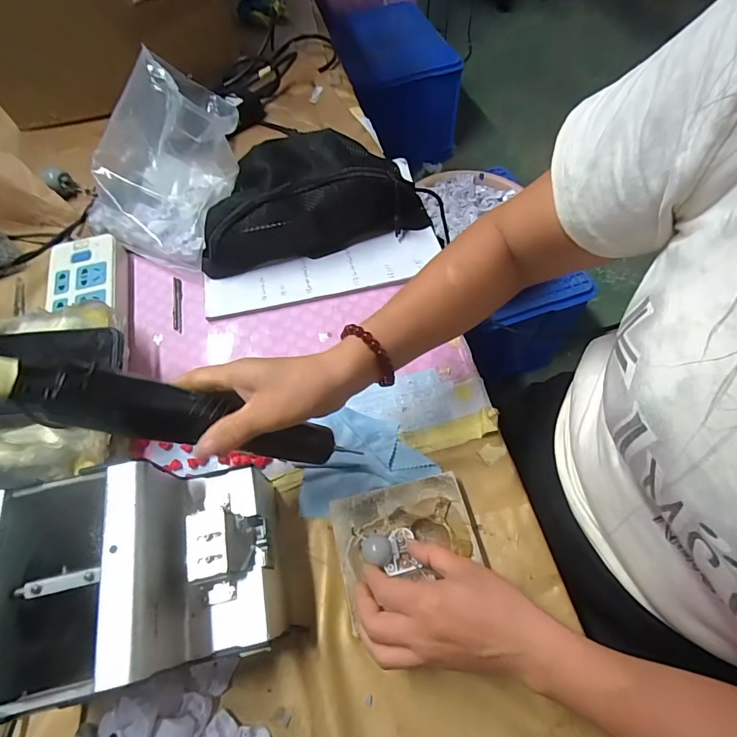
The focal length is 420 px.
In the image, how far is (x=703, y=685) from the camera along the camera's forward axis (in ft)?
0.856

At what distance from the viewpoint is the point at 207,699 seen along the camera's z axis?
0.330 metres

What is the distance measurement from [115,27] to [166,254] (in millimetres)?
466

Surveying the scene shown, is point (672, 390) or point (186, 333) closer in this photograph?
point (672, 390)

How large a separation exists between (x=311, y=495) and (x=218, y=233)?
0.316 metres

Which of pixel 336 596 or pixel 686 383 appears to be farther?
pixel 336 596

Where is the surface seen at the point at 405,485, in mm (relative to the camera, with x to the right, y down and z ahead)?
(33, 106, 381)

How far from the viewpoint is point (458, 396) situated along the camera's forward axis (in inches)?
17.42

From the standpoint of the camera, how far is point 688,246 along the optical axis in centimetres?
20.3

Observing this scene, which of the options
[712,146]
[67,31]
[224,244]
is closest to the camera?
[712,146]

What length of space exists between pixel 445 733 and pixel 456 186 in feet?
3.374

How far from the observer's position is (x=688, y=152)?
0.625 feet

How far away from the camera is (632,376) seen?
0.214 metres

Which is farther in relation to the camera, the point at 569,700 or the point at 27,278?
the point at 27,278

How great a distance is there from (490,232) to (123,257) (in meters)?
0.483

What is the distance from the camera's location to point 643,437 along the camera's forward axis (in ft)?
0.690

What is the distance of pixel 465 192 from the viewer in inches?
39.95

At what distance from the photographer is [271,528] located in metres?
0.375

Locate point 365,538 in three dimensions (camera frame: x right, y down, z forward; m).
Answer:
(-0.003, 0.140, 0.350)

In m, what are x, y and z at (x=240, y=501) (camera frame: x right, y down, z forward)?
(-0.099, 0.102, 0.327)

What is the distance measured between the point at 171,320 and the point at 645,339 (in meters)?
0.490

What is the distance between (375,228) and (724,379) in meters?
0.420

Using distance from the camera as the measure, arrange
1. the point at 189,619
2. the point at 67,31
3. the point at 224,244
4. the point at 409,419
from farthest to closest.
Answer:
the point at 67,31, the point at 224,244, the point at 409,419, the point at 189,619
